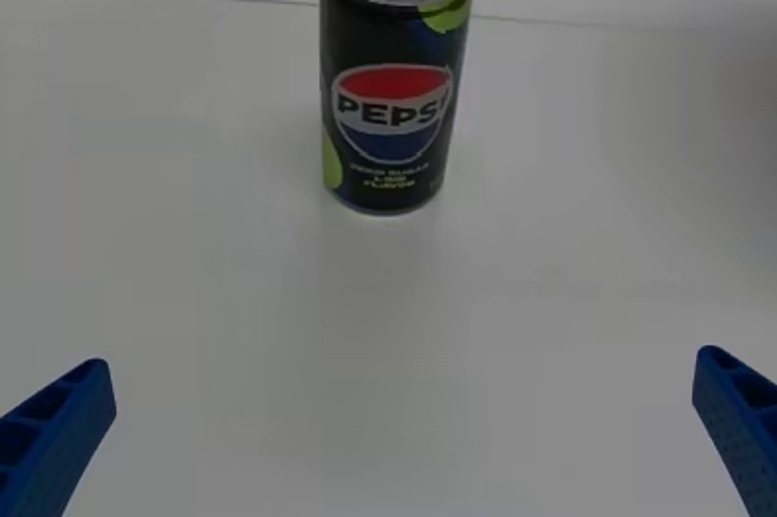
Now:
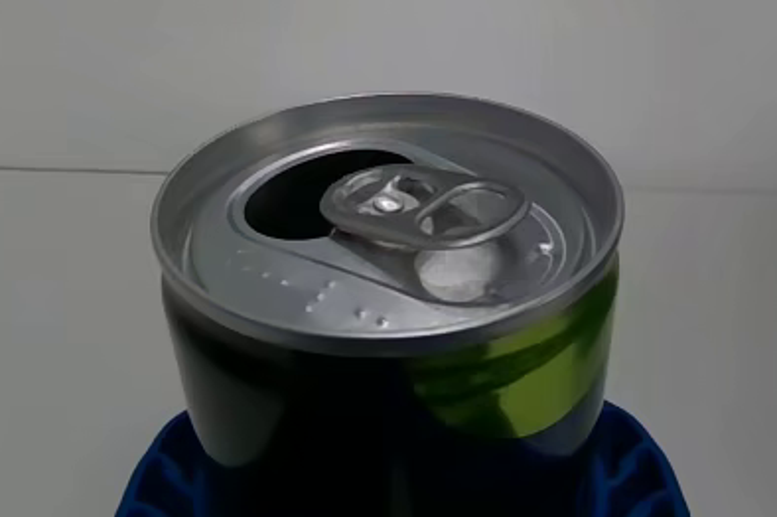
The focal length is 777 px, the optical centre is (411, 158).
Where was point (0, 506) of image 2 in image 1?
[201, 153]
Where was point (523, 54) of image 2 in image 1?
out of view
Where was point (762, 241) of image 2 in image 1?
[679, 60]
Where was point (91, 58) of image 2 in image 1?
out of view
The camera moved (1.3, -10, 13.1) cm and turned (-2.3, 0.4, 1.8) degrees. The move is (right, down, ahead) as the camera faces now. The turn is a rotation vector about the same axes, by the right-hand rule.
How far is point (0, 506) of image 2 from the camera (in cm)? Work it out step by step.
Same point in image 1: (201, 153)
Lens distortion: small
Without the rotation = (201, 153) rotated by (2.3, -0.4, -1.8) degrees = (194, 128)
Shift in y = 128 − 506 = -378 px
Pixels from centre = 128 − 158 = -30 px
Depth = (focal length × move down − pixels from centre × move ahead) / shift = (777 × (-10) − (-30) × 13.1) / (-378) = (-7770 − (-393)) / (-378) = -7377 / (-378) = 19.5 cm
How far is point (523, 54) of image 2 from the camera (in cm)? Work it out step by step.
Same point in image 1: out of view, so can't triangulate
Depth by eye ≈ 32.5 cm
